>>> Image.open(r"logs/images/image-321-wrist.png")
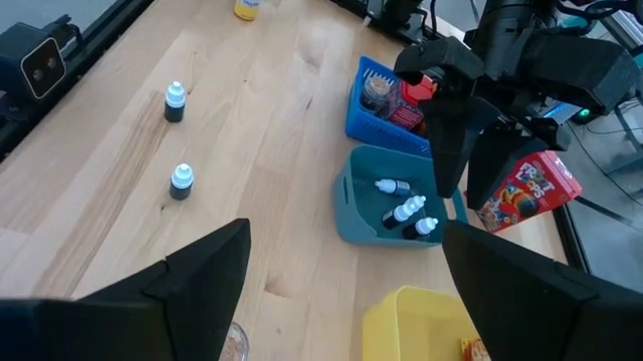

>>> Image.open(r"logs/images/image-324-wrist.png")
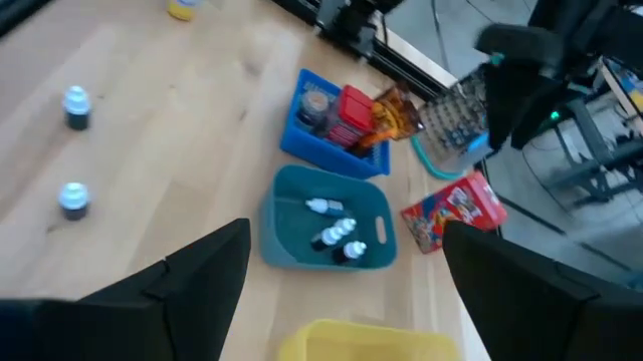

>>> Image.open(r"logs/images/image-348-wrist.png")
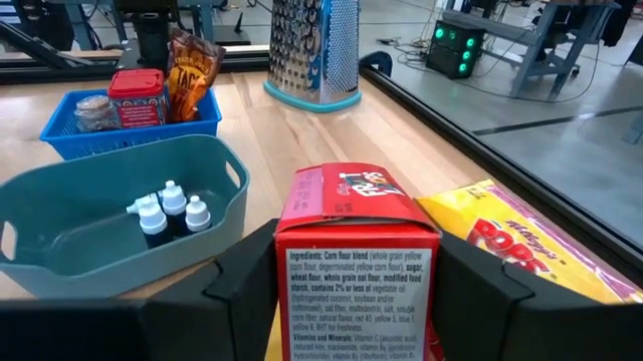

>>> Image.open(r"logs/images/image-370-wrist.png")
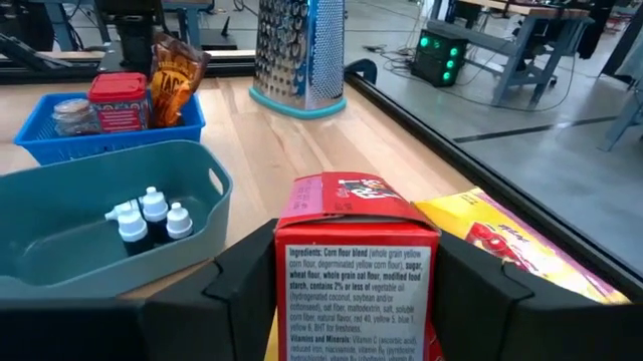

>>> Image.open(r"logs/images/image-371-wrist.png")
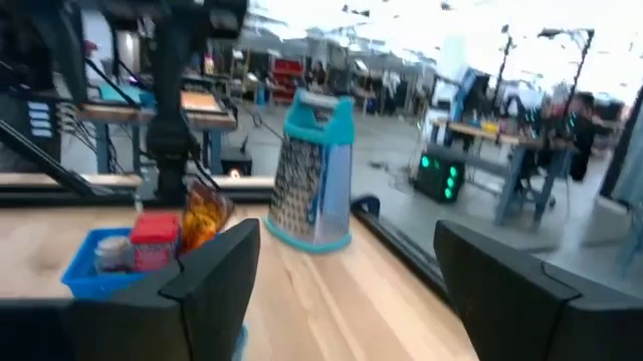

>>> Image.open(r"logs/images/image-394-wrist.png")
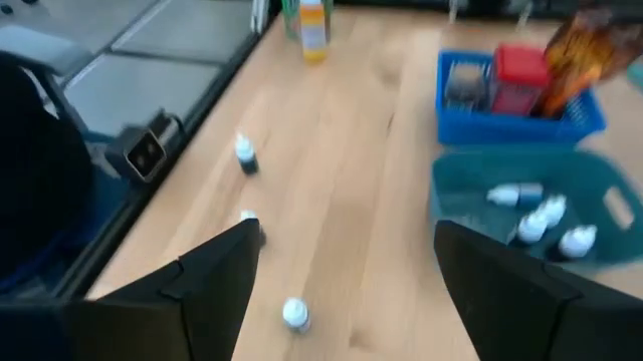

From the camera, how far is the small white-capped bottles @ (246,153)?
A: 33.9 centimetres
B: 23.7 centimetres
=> A
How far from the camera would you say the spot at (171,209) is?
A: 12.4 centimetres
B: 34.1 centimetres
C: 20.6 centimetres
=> B
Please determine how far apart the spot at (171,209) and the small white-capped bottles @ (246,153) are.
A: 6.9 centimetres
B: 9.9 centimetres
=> B
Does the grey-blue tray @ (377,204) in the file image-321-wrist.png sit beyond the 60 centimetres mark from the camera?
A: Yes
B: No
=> B
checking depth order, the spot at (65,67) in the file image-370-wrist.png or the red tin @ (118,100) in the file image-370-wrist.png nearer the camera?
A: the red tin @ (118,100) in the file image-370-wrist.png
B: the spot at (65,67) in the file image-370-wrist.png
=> A
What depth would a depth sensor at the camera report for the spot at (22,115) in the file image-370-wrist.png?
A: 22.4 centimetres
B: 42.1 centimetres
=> B
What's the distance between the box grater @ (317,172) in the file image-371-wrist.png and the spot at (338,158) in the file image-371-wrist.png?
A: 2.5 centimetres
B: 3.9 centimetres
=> B
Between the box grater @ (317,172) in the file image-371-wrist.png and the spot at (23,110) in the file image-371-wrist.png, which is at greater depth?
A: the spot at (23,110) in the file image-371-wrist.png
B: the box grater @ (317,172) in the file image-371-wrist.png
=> A
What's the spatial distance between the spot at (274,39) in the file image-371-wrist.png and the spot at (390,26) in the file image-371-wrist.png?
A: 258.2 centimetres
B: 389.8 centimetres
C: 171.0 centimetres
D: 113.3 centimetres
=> C
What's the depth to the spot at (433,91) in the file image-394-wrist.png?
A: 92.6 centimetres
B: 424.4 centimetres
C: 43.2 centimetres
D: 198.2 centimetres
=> C
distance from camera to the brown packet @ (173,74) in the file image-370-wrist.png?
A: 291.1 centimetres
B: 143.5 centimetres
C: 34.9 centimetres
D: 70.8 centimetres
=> C
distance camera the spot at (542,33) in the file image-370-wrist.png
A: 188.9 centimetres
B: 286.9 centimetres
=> B
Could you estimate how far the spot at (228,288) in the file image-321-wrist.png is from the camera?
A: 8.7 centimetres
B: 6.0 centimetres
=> A
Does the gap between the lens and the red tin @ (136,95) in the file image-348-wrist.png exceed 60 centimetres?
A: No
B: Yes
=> A
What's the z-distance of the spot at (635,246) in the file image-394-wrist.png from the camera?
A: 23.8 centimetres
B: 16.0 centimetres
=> A
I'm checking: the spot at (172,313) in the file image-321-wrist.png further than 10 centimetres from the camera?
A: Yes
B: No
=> B
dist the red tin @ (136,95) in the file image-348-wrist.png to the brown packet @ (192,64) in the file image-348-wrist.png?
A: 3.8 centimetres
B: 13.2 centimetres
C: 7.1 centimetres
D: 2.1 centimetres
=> C
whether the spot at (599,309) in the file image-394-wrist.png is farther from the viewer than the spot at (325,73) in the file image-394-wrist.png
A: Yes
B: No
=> B
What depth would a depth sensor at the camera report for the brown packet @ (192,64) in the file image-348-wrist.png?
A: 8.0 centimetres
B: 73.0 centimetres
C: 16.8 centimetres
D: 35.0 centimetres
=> D
